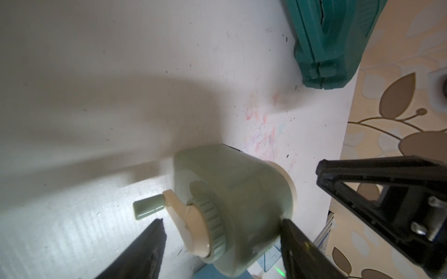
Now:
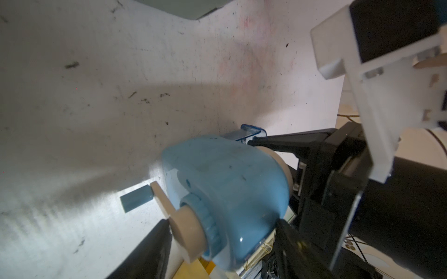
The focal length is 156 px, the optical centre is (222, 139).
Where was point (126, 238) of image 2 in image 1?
out of view
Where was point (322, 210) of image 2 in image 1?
out of view
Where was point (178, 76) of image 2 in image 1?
hidden
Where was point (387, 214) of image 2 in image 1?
out of view
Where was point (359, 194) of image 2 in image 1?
out of view
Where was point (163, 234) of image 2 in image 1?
on the gripper
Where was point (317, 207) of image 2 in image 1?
out of view
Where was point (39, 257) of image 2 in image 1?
out of view
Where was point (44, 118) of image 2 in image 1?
out of view
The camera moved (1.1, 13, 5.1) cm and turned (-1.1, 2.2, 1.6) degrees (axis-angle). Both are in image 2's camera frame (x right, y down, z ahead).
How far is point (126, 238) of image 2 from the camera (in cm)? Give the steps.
In image 1: out of view, so can't triangulate
Estimated depth: about 12.1 cm
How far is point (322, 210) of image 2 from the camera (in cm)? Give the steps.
In image 1: out of view, so can't triangulate
Estimated depth: about 10.3 cm
